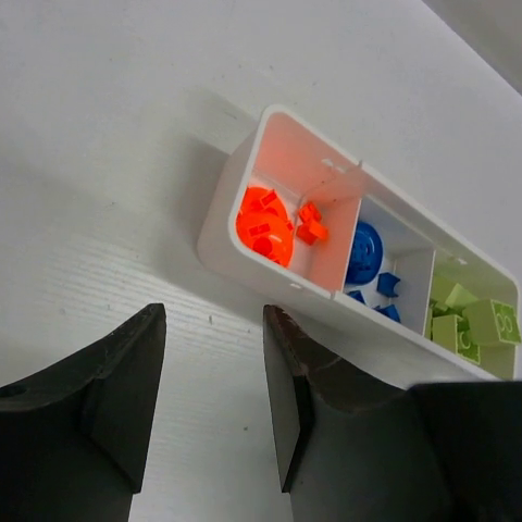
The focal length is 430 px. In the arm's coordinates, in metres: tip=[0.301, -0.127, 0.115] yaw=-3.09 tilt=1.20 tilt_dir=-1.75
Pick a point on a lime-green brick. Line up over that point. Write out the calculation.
Lime-green brick: at (493, 325)
Spot straight below the gripper: (126, 336)
Gap right in the image: about 0.252 m
Gap up in the image: about 0.012 m
Image right, in the arm's axes = (cos(yaw), sin(yaw)) = (cos(-3.09), sin(-3.09)) = (-0.999, -0.052)
Image up, in the arm's axes = (-sin(yaw), cos(yaw)) = (0.052, -0.999)
Move = gap right * image right + gap up * image up = 0.252 * (-0.999, -0.052) + 0.012 * (0.052, -0.999) = (-0.251, -0.025) m
Target = tip + move = (0.301, -0.127) + (-0.251, -0.025) = (0.050, -0.152) m
Distance to move = sqrt((-0.251)^2 + (-0.025)^2) = 0.252 m
Lined up before moving (within 0.02 m)? 0.252 >= 0.02, so no
